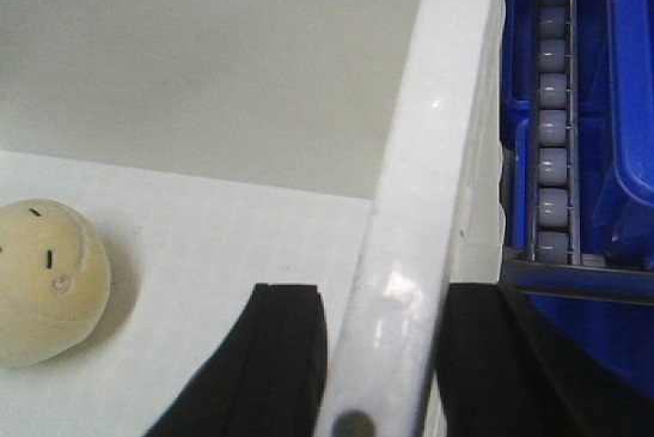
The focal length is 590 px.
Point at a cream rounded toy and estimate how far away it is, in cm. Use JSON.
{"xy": [48, 283], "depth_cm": 30.7}
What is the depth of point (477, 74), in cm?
11.4
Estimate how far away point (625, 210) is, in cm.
33.7
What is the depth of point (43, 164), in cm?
40.7
